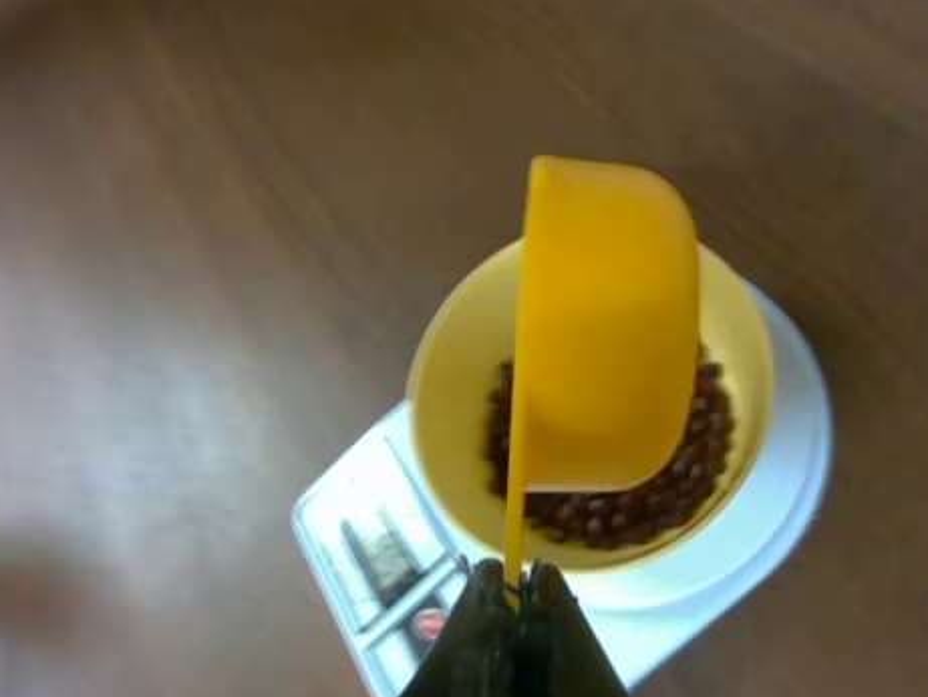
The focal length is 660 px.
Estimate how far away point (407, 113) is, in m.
0.418
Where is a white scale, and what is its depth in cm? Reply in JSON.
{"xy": [385, 546], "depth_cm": 28.2}
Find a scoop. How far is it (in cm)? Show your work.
Pixel: (604, 353)
Endpoints: (516, 370), (693, 380)
Span in the image = √((693 − 516)² + (380 − 370)²) = 177 px
Physical span ≈ 2.9 cm
Depth = focal length × physical span ÷ span in the image = 660 × 2.9 ÷ 177 = 10.8 cm
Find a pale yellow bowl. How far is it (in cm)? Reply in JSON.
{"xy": [466, 345], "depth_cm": 24.5}
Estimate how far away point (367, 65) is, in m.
0.453
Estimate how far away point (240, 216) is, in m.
0.434
